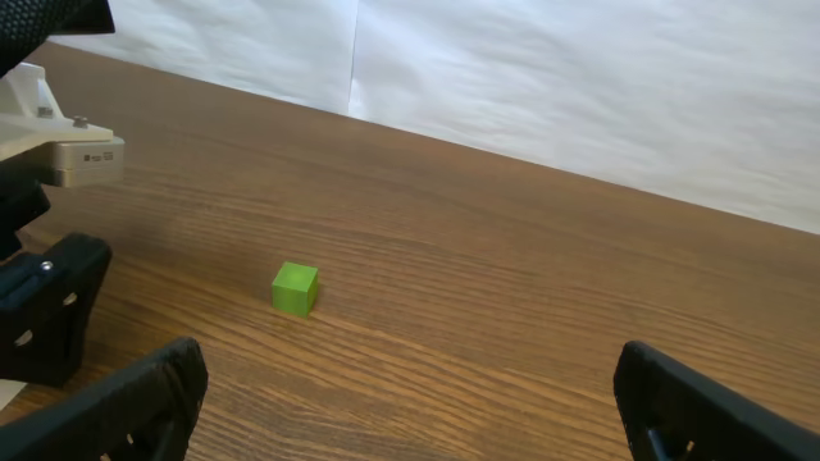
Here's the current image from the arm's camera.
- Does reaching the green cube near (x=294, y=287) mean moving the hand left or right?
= left
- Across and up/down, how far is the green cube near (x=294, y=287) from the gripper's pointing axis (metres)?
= left: 0.09 / down: 0.10
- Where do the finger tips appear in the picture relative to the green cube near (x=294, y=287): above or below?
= below
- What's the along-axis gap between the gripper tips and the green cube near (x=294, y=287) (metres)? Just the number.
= 0.18
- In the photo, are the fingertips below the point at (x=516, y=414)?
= no
